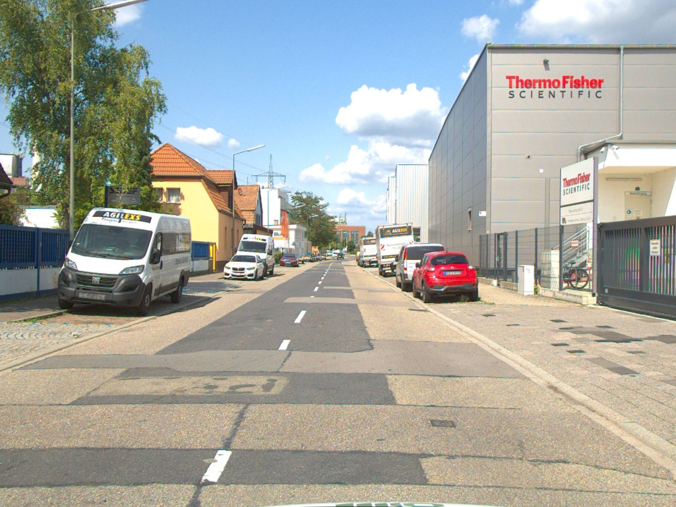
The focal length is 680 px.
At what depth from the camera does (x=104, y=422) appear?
6.08 meters

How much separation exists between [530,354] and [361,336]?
10.4 ft

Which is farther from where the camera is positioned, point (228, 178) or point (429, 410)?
point (228, 178)

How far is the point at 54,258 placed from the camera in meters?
20.6

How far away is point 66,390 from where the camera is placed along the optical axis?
24.9 ft

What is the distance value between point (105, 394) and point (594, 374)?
19.1 ft

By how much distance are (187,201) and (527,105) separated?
81.3 feet

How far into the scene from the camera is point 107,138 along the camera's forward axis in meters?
22.4

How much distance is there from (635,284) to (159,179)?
3674 cm

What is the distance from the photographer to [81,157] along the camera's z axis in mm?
22107

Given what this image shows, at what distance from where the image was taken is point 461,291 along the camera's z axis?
22.3 meters

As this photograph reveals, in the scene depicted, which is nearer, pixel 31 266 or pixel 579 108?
pixel 31 266

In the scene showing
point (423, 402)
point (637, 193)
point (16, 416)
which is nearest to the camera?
point (16, 416)

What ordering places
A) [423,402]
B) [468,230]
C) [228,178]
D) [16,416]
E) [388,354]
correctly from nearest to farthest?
[16,416]
[423,402]
[388,354]
[468,230]
[228,178]

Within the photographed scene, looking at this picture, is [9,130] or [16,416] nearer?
[16,416]

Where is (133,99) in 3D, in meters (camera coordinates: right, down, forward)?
(-6.41, -4.59, 21.52)

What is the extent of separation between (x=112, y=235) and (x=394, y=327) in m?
8.34

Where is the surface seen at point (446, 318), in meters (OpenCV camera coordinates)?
(2.68, 1.53, 16.71)

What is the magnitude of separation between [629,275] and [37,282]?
1580 cm

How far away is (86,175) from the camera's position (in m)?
22.2

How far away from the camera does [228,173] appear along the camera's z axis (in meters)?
52.8

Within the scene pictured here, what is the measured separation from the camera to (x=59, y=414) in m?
6.35

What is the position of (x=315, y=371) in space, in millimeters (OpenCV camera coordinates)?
(-286, 1418, 8644)
